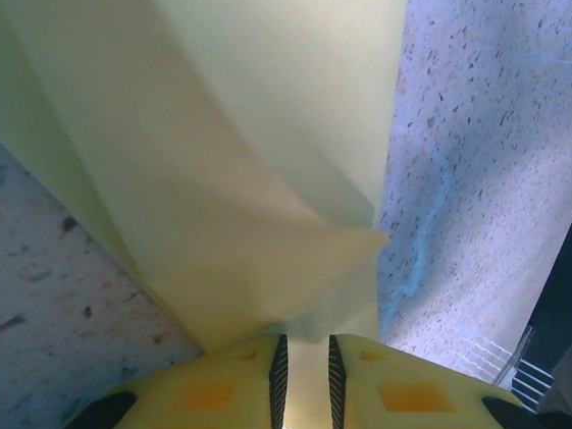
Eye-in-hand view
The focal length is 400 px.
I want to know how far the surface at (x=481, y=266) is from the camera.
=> Around 217 mm.
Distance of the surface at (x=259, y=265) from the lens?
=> Around 80 mm.
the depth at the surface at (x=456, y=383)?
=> Around 66 mm.
